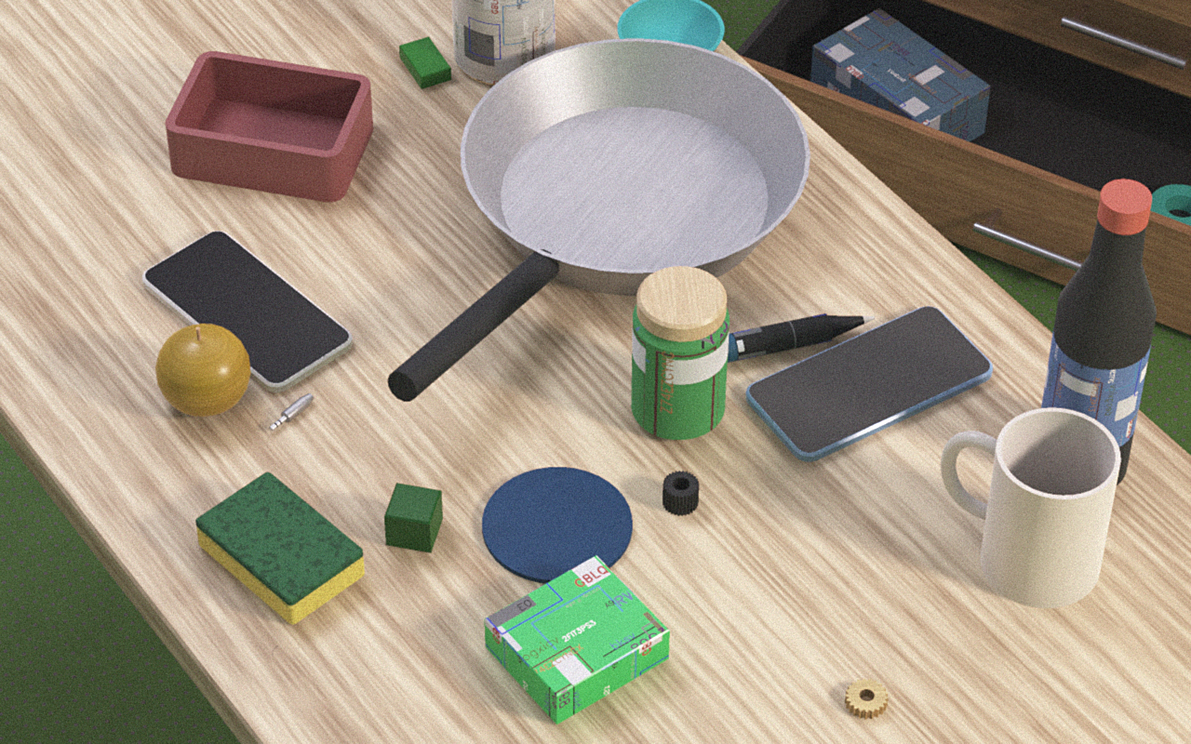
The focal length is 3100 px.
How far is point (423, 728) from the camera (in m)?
1.839
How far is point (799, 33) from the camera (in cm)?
319.4
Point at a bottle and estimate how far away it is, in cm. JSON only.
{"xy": [1106, 321], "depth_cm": 186.4}
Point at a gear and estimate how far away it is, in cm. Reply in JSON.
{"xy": [866, 706], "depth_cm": 184.2}
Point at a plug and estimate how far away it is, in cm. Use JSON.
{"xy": [293, 410], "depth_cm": 200.8}
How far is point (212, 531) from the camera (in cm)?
191.3
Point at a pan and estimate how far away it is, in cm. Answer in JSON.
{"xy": [619, 176], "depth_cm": 217.0}
